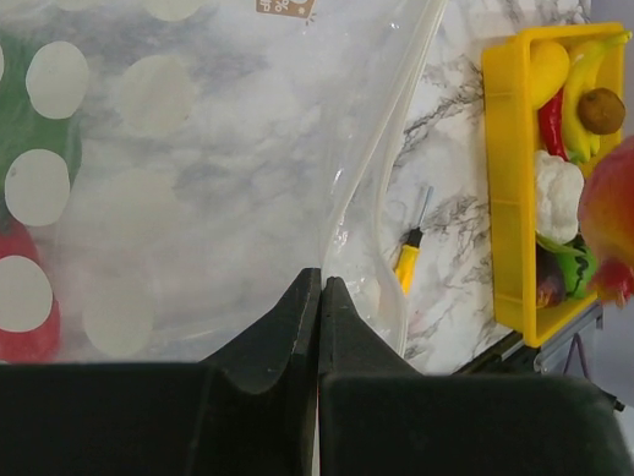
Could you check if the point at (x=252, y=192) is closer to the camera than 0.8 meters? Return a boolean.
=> true
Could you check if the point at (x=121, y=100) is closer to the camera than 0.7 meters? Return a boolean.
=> true
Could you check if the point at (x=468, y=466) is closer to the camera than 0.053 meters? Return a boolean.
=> true
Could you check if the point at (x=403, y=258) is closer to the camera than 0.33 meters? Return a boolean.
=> false
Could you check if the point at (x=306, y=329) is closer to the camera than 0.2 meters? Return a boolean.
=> true
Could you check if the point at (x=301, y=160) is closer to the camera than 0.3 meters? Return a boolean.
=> false
